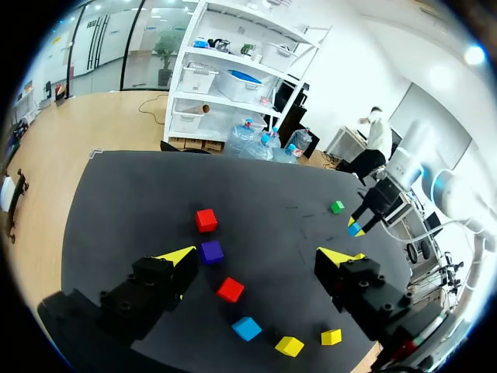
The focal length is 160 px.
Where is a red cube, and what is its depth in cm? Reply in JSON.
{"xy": [206, 221], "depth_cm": 27.2}
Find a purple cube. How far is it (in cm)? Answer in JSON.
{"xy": [211, 252], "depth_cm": 23.8}
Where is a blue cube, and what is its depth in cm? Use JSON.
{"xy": [245, 328], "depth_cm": 17.4}
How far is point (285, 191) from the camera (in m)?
0.461
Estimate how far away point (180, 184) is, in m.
0.332
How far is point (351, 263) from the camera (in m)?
0.068
